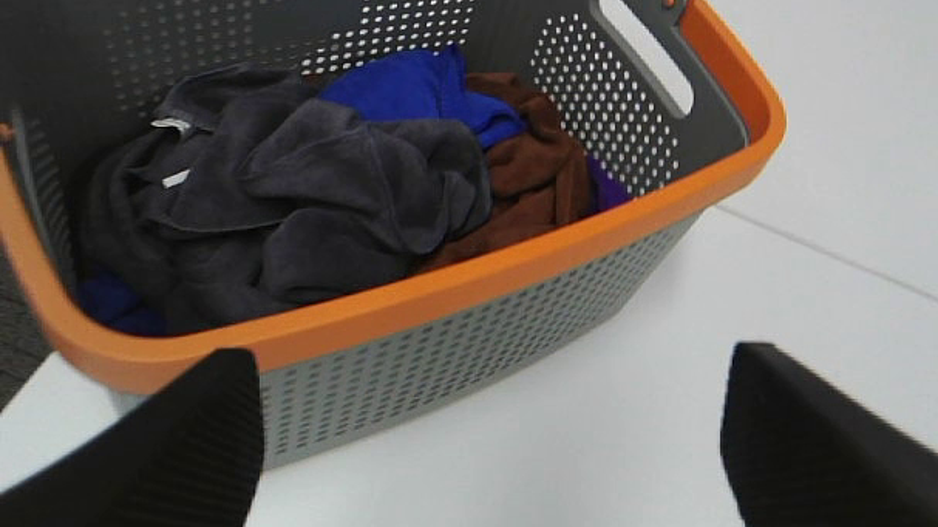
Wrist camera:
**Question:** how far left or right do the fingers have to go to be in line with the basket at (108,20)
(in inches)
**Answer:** 8.4in left.

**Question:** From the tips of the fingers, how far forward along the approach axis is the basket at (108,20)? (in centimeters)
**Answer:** 34.7cm or so.

